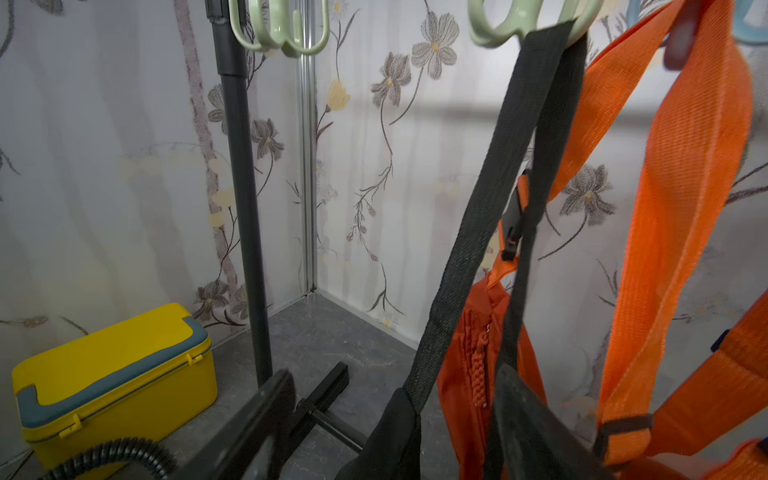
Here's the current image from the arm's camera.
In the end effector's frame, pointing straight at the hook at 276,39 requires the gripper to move up.
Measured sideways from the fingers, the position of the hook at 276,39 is 9 cm to the left.
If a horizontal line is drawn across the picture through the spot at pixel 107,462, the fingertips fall above it.
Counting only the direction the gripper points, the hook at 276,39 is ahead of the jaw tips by 19 cm.
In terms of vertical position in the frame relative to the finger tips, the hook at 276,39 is further up.
